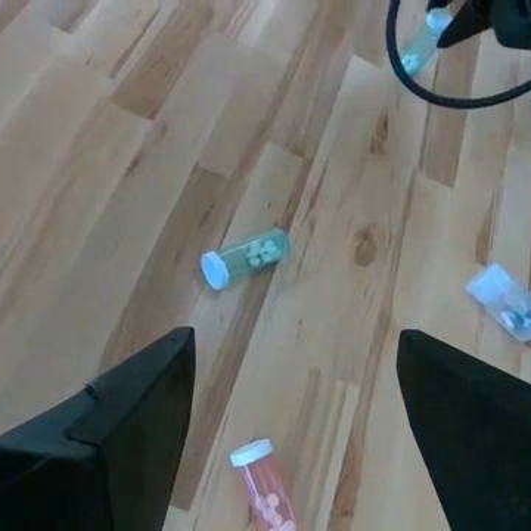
(1) To crop the small white bottle at (422, 46) out of the photo while keeping the pink bottle at (251, 457), which edge should you trim from: top or bottom?
A) bottom
B) top
Solution: B
(2) If the gripper ignored the item closer to the image's bottom edge, which of the small white bottle at (422, 46) or the pink bottle at (251, 457) would it pick?
A) the small white bottle
B) the pink bottle
Solution: A
(3) Counting objects from the left edge of the photo, would the pink bottle at (251, 457) be counted before the small white bottle at (422, 46)?
A) yes
B) no
Solution: A
(4) After rotating the photo 90 degrees counterclockwise, is the pink bottle at (251, 457) lower or higher than the small white bottle at (422, 46)?
A) higher
B) lower
Solution: B
(5) Suppose you list the objects from nearest to farthest relative to the camera. Is the pink bottle at (251, 457) listed earlier than the small white bottle at (422, 46)?
A) no
B) yes
Solution: B
(6) Dragging both straight at the camera, does the small white bottle at (422, 46) reach it after the pink bottle at (251, 457)?
A) yes
B) no
Solution: A
